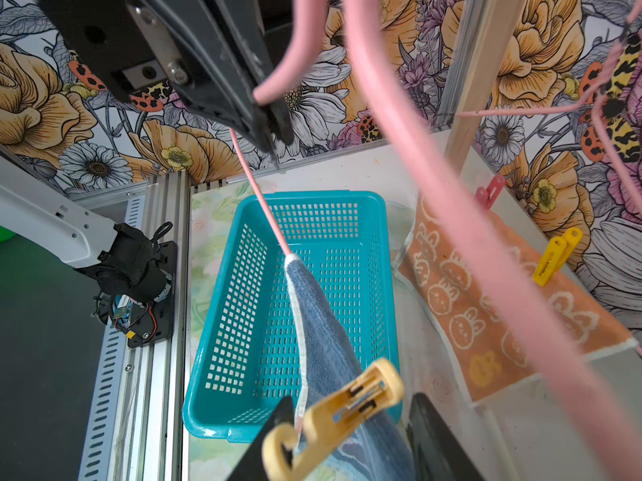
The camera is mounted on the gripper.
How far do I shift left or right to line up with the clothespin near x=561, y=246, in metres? For the clothespin near x=561, y=246: 0.174 metres to the right.
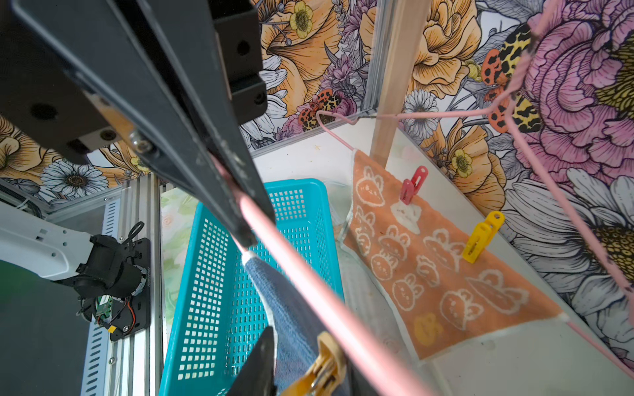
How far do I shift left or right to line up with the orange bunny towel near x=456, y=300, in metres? For the orange bunny towel near x=456, y=300: 0.191 metres to the right.
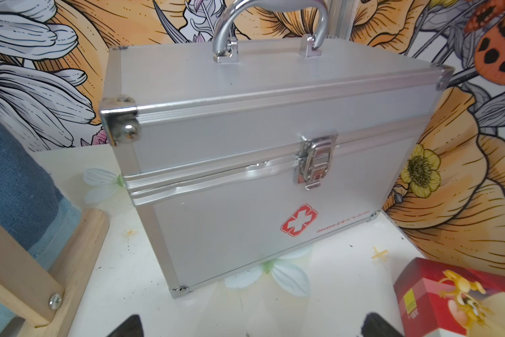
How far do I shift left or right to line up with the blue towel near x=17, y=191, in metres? For the blue towel near x=17, y=191: 0.187 metres to the left.
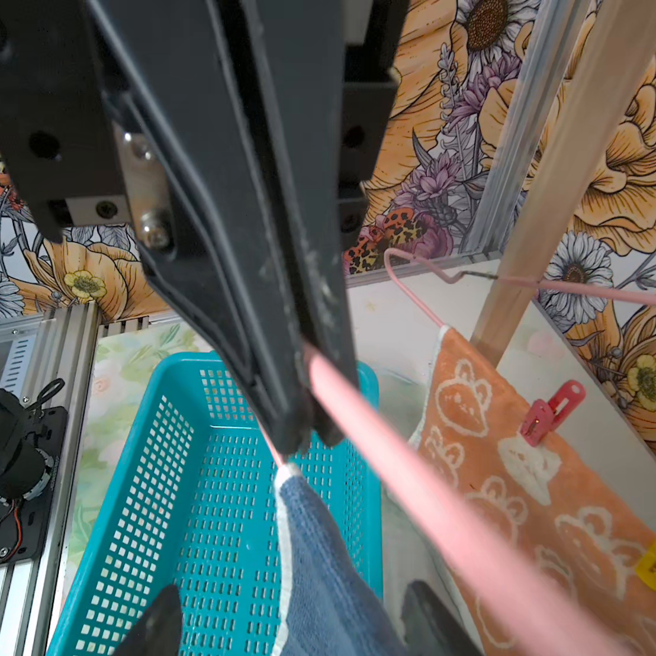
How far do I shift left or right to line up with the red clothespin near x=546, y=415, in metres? For the red clothespin near x=546, y=415: 0.148 metres to the right.
